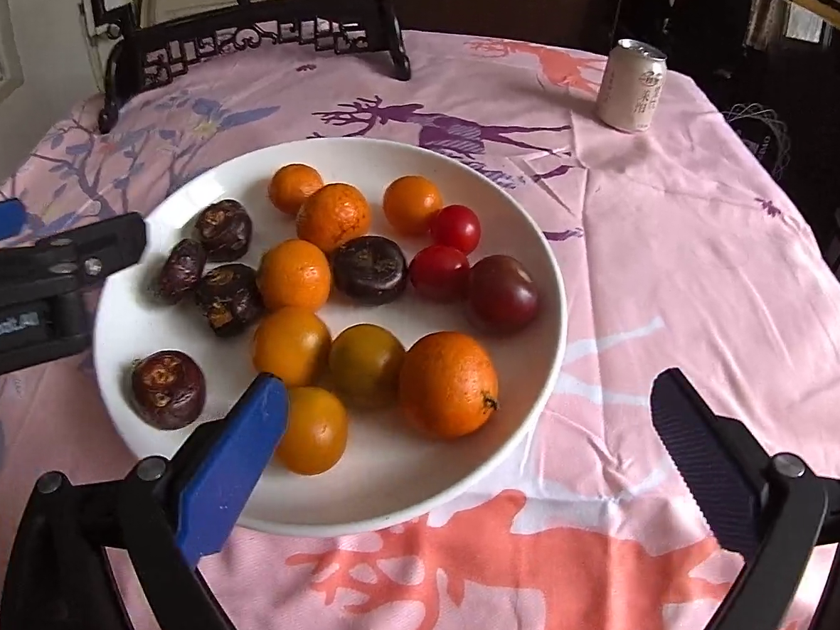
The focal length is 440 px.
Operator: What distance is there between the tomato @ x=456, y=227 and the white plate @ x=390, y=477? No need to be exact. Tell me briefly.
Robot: Approximately 140 mm.
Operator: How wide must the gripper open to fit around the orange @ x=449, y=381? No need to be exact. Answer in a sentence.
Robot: It measures about 40 mm.
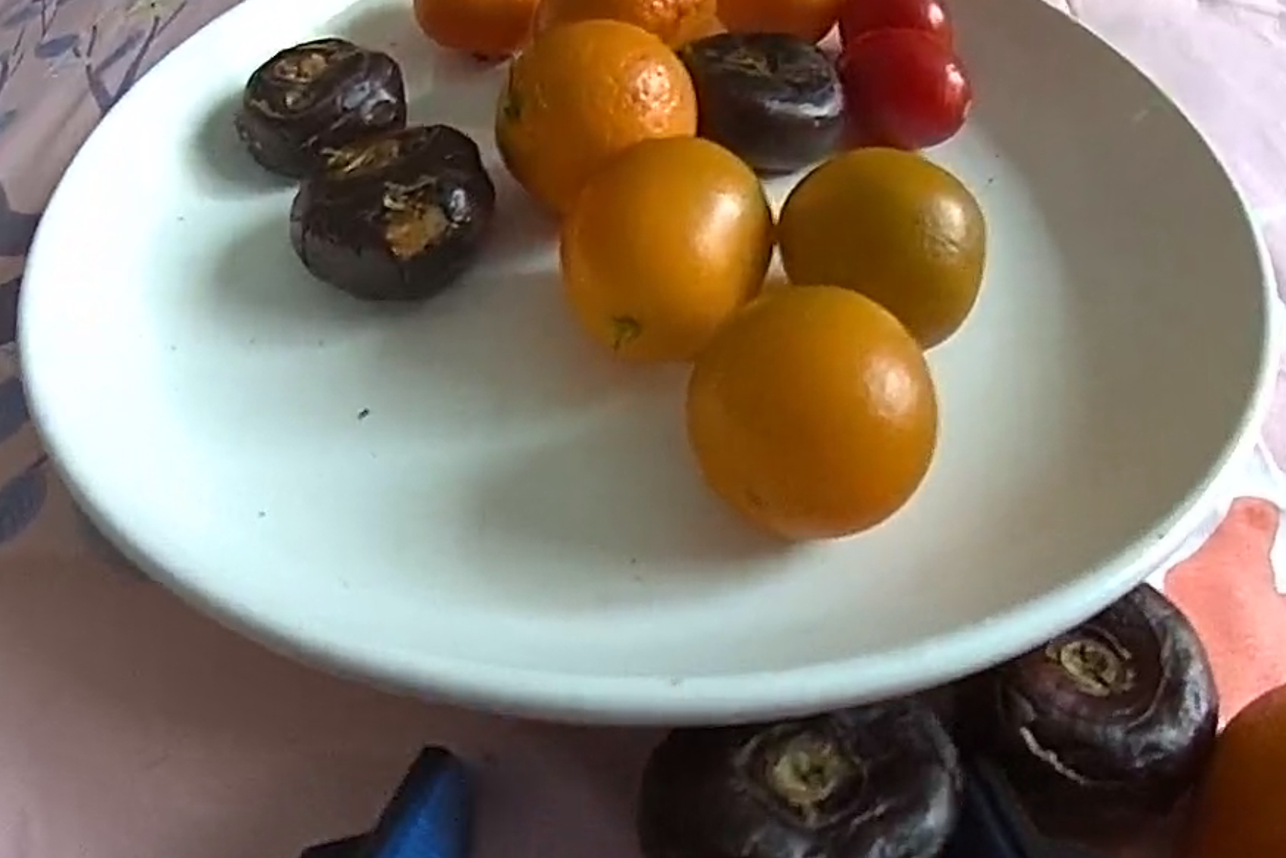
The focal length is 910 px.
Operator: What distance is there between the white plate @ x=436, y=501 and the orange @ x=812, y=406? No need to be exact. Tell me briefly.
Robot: Approximately 62 mm.
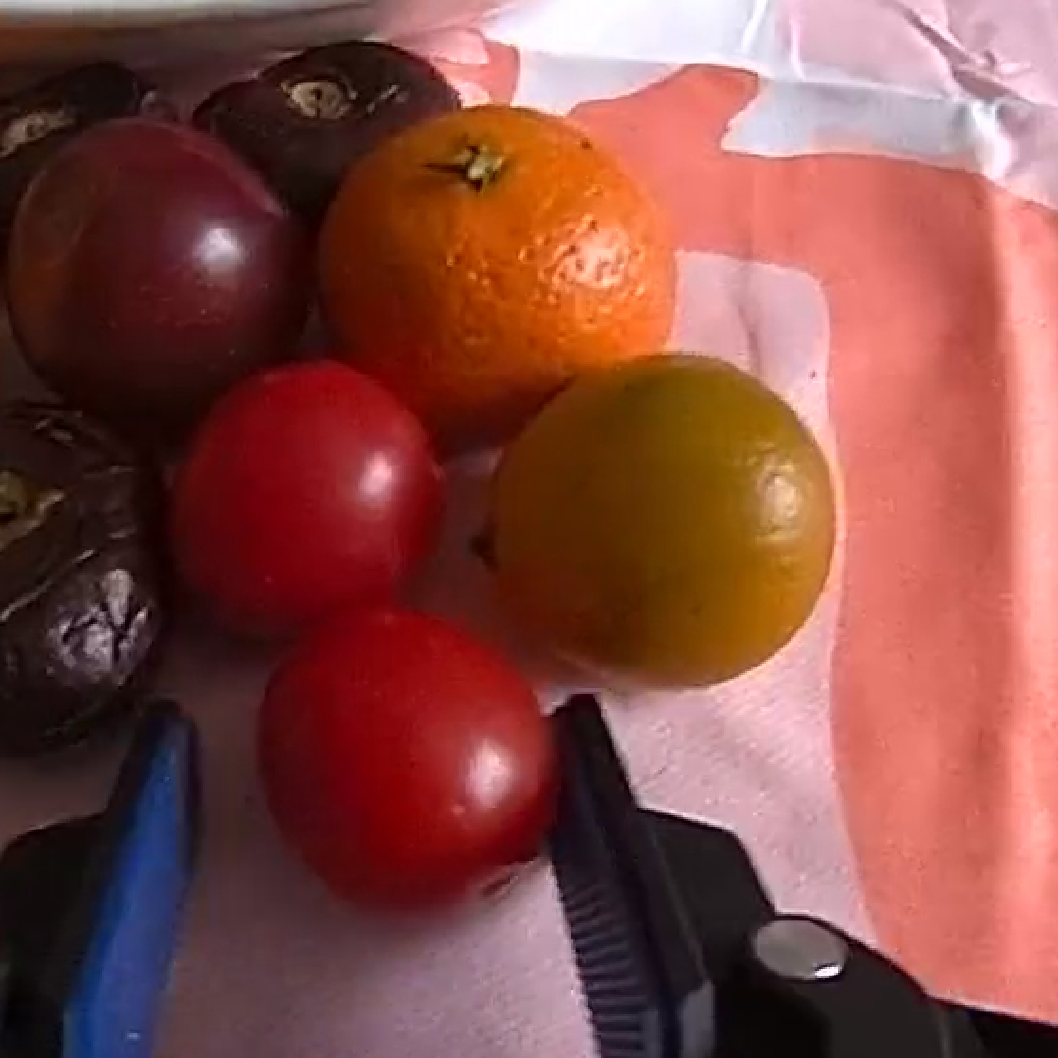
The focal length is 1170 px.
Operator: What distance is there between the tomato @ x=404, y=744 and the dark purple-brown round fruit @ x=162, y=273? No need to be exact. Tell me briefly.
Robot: Approximately 62 mm.
